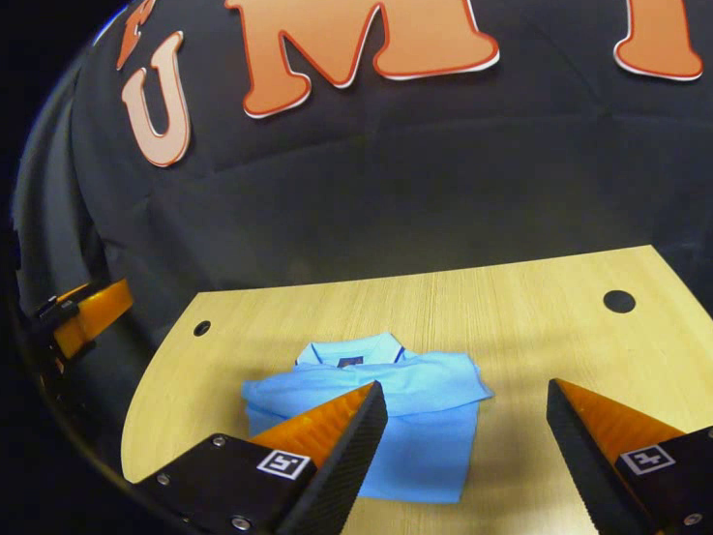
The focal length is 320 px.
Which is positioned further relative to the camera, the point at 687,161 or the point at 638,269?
the point at 638,269

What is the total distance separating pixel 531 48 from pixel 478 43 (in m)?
0.07

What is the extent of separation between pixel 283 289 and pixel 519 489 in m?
0.62

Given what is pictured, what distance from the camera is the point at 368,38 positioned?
0.29 m

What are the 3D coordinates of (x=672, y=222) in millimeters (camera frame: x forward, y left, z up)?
(334, -550, 90)

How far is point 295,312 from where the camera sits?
61.1cm

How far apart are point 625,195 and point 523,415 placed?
0.41 m

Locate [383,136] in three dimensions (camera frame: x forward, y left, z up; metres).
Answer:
(0.391, -0.026, 0.200)

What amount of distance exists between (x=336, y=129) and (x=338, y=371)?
37.7cm

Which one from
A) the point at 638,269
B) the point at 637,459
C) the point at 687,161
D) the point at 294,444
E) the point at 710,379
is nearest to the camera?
the point at 637,459

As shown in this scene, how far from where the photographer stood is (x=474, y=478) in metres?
0.23

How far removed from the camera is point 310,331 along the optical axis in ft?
1.79

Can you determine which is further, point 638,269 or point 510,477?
point 638,269

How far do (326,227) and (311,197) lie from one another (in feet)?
0.23

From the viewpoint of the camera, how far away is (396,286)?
57.7 centimetres

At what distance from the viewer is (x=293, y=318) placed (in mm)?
596

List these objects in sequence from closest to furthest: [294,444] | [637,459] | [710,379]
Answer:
[637,459] → [294,444] → [710,379]

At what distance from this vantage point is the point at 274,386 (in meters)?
0.44

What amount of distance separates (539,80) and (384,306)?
1.521 ft

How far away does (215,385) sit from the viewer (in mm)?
495

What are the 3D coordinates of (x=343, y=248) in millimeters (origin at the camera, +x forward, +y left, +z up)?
(573, 24, 39)

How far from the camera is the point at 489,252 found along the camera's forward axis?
505 millimetres

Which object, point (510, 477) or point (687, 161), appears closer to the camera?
point (510, 477)
